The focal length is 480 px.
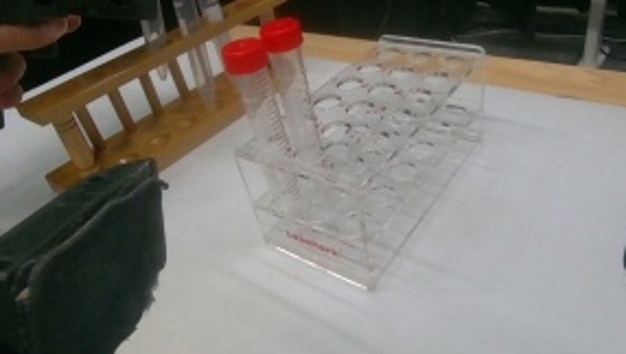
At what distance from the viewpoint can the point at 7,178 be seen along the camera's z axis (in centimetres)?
42.4

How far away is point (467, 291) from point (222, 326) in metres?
0.129

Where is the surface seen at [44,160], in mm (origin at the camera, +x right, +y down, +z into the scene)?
(-237, -15, 437)

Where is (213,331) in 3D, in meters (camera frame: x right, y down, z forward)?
(-0.051, 0.080, 0.257)

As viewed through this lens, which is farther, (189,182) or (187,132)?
(187,132)

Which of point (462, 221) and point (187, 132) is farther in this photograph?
point (187, 132)

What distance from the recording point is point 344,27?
5.524ft

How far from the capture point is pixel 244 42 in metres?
0.226

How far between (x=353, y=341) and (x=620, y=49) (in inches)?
72.60

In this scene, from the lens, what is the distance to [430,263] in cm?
26.3

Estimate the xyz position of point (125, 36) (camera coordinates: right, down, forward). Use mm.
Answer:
(-529, -403, 1365)

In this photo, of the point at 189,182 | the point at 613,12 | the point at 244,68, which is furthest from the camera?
the point at 613,12

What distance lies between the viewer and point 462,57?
11.70 inches

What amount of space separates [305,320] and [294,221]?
0.171 feet

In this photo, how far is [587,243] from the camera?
0.252m

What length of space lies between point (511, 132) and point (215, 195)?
0.221 m

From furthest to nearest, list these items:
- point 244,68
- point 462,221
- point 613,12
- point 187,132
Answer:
point 613,12
point 187,132
point 462,221
point 244,68

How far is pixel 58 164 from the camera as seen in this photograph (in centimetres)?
42.6

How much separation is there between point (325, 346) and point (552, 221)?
5.81 inches

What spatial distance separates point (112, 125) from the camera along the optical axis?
18.41 inches

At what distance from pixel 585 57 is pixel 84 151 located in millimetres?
1654

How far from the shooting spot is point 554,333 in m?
0.217

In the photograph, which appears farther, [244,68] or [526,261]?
[526,261]
